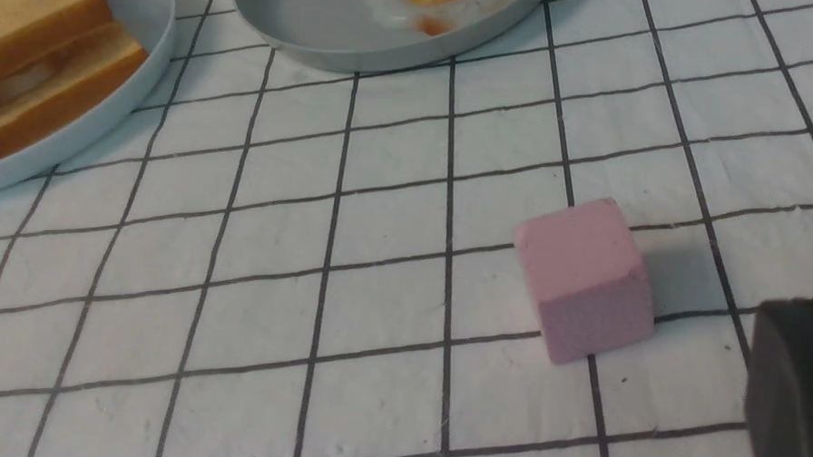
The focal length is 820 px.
**I'm curious how wide the pink cube located at (587, 277) is. I need it in mm. Reply in plain English.**
The pink cube located at (587, 277) is approximately 35 millimeters in width.

**Tell me how far into the scene the toast located at (11, 114) sits, measured from the camera. I need it in mm. Reply in plain English.**
The distance from the camera to the toast located at (11, 114) comes out to 397 millimeters.

**Give me the depth of the pink cube located at (587, 277). I need it in mm. Reply in plain English.**
Judging by eye, the pink cube located at (587, 277) is 250 millimeters from the camera.

